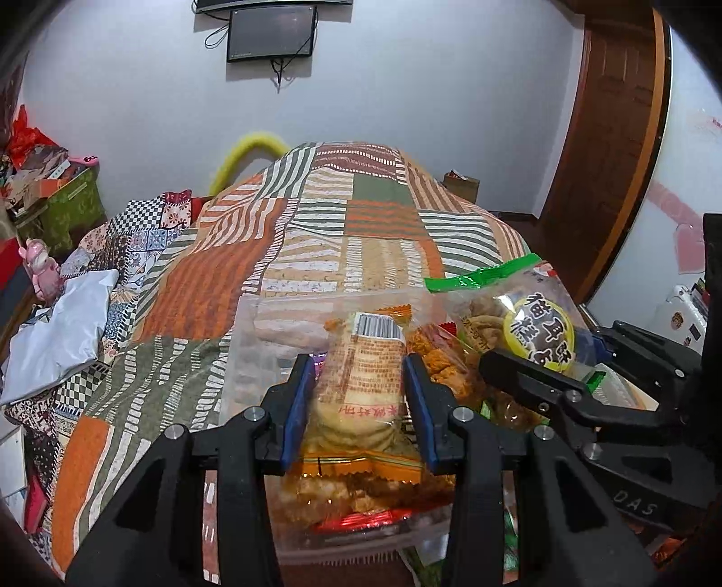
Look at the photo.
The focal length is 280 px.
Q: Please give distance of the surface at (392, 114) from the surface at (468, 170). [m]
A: 0.671
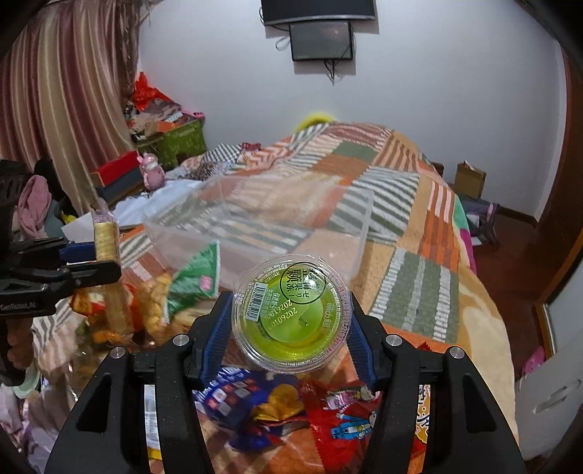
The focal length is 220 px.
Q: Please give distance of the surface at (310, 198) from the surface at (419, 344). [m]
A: 0.283
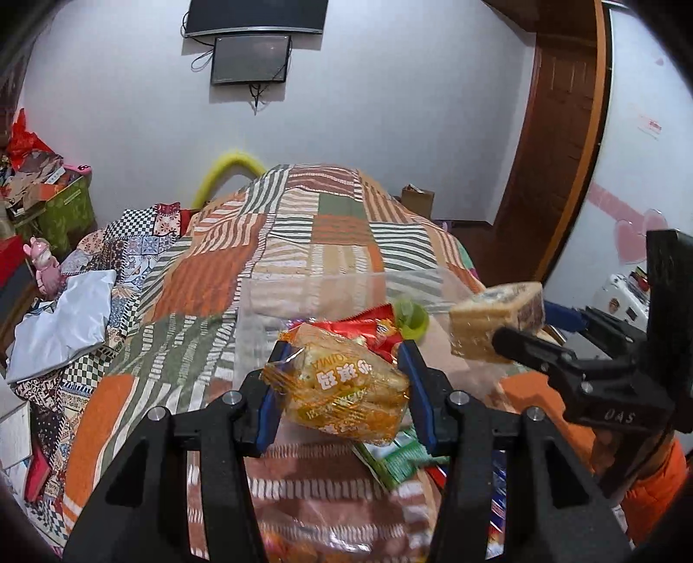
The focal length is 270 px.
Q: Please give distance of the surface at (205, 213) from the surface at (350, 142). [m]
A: 1.151
